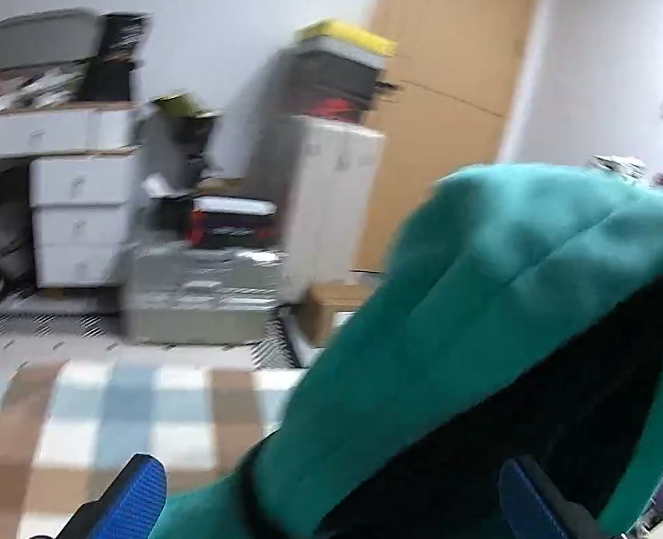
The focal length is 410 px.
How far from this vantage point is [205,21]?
138.7cm

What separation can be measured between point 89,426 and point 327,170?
44.47 inches

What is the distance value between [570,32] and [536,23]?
0.23m

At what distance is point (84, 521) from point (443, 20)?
6.978 feet

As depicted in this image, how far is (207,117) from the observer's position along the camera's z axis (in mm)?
1368

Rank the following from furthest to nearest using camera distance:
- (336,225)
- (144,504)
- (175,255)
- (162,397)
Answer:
1. (336,225)
2. (175,255)
3. (162,397)
4. (144,504)

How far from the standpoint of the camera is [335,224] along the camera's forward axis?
4.687 feet

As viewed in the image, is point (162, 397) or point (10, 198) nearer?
point (162, 397)

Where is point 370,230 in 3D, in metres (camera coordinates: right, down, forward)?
(0.193, -0.193, 2.030)

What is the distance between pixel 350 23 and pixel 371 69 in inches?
17.17

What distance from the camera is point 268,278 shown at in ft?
3.98

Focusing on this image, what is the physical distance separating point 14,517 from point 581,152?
2.09m

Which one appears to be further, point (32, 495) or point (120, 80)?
point (120, 80)

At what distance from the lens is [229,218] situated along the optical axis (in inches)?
44.05

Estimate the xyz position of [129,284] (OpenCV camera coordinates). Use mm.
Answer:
(-578, 24, 1082)

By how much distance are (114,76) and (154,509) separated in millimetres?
1372

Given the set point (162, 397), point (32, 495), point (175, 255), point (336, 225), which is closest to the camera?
point (32, 495)

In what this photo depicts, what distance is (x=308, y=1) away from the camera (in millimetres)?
1475

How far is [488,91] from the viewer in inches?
74.17

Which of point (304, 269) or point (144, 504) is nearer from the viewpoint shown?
point (144, 504)

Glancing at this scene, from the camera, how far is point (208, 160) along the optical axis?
1.51 metres

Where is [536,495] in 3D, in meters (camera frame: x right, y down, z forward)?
(0.051, 0.053, 0.080)

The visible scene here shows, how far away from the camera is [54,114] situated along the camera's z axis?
99.7 centimetres
